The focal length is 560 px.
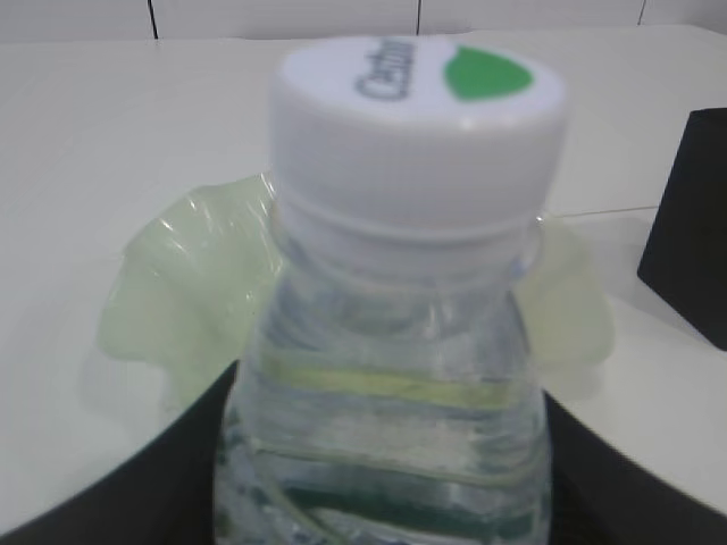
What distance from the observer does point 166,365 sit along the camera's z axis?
22.4 cm

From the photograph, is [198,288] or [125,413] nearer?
[125,413]

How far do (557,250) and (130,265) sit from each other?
7.95 inches

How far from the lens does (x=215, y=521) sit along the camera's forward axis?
0.085m

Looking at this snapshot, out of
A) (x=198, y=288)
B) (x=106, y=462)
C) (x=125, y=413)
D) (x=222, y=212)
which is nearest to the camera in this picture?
(x=106, y=462)

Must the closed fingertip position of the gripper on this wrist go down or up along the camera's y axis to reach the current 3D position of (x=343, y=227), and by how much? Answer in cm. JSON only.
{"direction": "up", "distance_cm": 4.7}

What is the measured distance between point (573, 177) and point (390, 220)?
204 mm

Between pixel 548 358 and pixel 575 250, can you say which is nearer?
pixel 548 358

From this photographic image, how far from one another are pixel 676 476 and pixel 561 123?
373 millimetres

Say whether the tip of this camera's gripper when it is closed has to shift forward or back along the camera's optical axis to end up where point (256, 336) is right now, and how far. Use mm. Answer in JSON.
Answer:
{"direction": "forward", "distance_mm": 158}

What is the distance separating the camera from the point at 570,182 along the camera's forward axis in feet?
1.482

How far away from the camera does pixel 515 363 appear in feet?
0.848

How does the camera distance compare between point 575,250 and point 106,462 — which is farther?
point 575,250

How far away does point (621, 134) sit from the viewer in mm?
542

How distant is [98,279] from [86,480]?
0.142 metres

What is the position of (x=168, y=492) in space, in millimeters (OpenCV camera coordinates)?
(-25, 30, 72)

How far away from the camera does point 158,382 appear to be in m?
0.261

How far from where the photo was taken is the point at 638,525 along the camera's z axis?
2.56 inches

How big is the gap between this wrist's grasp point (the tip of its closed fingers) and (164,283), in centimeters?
17.4

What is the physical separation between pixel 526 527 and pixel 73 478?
193mm

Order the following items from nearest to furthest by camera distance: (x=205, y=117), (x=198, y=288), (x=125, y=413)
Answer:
(x=125, y=413) < (x=198, y=288) < (x=205, y=117)

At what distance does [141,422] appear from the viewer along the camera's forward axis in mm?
242

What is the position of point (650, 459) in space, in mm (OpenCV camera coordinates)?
(116, 84, 230)

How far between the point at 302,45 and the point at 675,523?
0.839 m

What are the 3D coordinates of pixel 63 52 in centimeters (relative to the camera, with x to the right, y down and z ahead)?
(-40.9, -27.3, 76.5)

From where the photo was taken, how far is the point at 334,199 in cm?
33.8

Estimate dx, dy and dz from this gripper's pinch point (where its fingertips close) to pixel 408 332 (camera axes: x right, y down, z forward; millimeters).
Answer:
(20, 8, 165)
